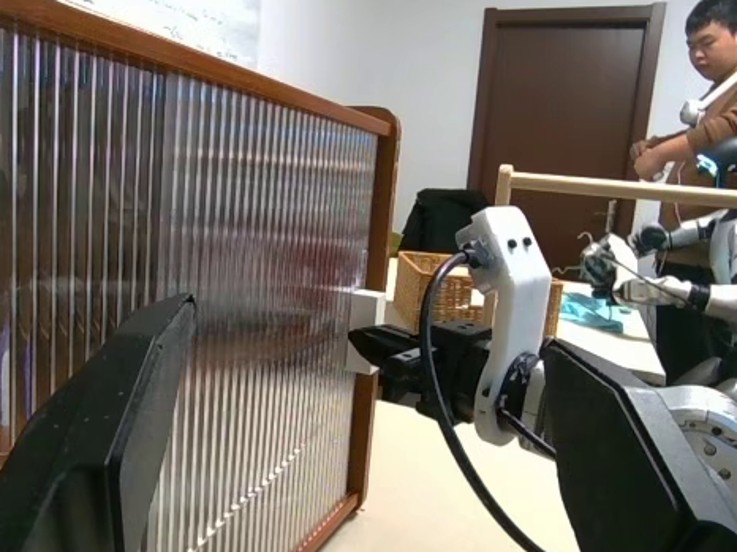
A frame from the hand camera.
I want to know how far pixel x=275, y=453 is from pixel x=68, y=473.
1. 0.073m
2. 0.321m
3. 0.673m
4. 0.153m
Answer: 2.
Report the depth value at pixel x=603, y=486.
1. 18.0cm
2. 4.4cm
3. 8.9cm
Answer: 3.
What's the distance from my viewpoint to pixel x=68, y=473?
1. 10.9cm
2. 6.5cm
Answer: 2.
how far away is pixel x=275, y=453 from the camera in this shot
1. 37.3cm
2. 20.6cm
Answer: 1.
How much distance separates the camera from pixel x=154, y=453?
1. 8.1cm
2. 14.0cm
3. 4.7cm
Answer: 1.
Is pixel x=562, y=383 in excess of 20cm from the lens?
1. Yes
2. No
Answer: 2.
